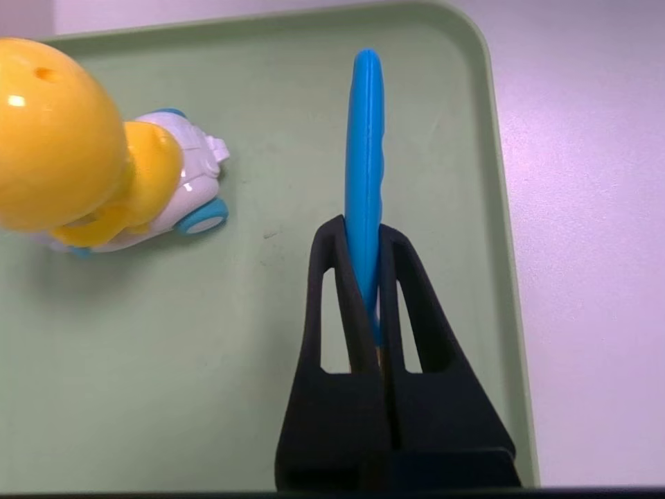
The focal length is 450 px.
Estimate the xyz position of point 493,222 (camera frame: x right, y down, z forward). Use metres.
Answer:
(0.078, -0.013, 0.216)

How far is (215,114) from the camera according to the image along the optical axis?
22.7cm

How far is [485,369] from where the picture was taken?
0.692ft

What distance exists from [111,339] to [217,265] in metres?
0.06

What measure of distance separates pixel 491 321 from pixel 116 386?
0.19 metres

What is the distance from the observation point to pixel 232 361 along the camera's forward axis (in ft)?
0.71

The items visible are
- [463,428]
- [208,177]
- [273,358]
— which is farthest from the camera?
[273,358]

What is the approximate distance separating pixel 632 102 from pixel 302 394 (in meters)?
0.23

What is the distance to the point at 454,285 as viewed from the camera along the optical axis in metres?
0.21

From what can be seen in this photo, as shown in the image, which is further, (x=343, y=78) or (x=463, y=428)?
(x=343, y=78)

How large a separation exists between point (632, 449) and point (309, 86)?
232mm

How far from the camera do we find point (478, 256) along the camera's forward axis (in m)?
0.22

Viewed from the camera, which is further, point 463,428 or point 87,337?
point 87,337

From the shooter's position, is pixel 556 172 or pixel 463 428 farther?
pixel 556 172

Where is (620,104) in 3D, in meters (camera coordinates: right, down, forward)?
(0.142, -0.071, 0.220)

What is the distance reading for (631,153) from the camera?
0.715ft

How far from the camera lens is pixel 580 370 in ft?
0.69

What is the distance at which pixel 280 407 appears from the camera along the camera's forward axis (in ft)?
0.70

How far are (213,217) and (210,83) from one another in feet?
0.25

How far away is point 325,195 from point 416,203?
0.146 feet

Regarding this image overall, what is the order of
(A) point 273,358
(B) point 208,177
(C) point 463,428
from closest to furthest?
(C) point 463,428
(B) point 208,177
(A) point 273,358

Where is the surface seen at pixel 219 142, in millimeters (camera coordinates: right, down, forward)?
(-52, -49, 206)

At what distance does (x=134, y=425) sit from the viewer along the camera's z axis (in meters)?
0.22
